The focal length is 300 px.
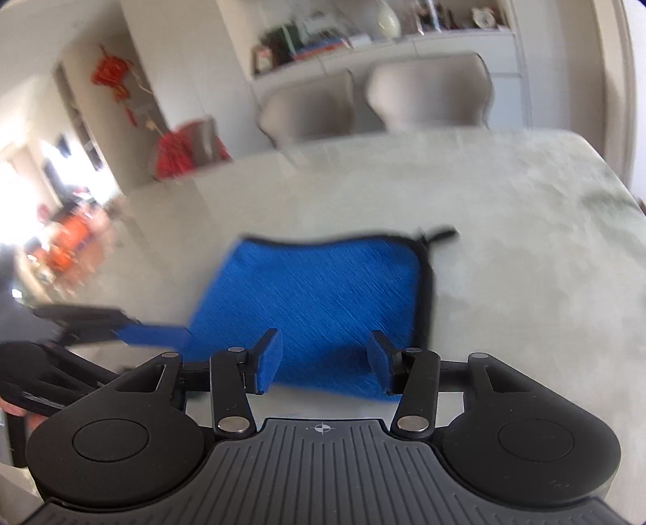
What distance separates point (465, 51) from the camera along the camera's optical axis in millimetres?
861

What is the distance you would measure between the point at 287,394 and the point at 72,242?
869 mm

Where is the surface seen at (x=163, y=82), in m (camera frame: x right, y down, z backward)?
(-1.023, -1.162, -1.449)

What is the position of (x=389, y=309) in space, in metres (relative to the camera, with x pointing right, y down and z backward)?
(0.042, 0.029, -0.193)

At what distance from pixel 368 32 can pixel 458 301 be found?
5.218 ft

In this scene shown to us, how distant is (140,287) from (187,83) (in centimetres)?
163.0

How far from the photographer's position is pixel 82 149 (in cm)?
235.0

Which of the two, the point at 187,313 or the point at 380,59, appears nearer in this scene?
the point at 187,313

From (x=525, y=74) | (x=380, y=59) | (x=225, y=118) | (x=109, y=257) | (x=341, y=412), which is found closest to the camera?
(x=341, y=412)

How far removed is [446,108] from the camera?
907 millimetres

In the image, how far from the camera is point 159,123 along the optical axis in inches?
68.18

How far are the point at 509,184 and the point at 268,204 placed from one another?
333mm

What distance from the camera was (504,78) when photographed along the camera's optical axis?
86.3cm

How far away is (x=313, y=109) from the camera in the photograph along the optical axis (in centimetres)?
109.6

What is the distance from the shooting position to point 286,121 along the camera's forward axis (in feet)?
3.831

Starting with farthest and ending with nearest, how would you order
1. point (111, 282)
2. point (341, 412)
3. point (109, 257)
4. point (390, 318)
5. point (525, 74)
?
point (525, 74), point (109, 257), point (111, 282), point (390, 318), point (341, 412)

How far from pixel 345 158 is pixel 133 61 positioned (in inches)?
140.08

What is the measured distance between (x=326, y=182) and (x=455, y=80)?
0.787 m

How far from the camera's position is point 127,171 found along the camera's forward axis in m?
2.606

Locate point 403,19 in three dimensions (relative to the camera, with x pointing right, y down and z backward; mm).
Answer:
(365, -1143, -1018)

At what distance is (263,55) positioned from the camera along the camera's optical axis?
1270mm

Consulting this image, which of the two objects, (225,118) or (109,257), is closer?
(109,257)

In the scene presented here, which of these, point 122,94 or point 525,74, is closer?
point 525,74
